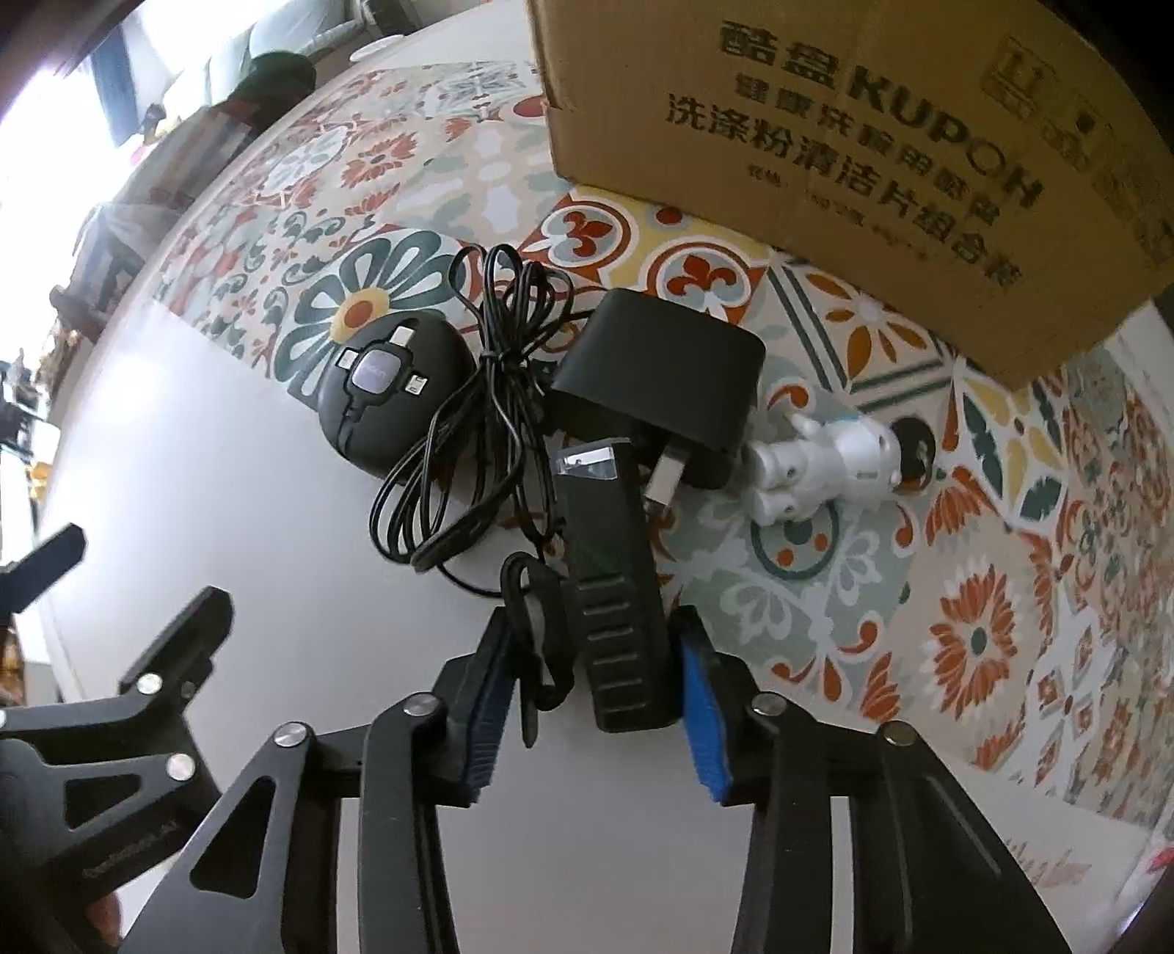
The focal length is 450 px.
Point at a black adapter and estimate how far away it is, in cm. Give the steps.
Pixel: (654, 372)
Opposite edges: (562, 362), (743, 431)
Size in pixels = √((743 - 562)² + (431 - 362)²) = 194 px
Actual size ≈ 5.1 cm
Depth = focal length × actual size / size in pixels = 450 × 5.1 / 194 = 11.8 cm
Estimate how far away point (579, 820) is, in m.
0.12
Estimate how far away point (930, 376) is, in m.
0.14
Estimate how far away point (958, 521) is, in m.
0.13
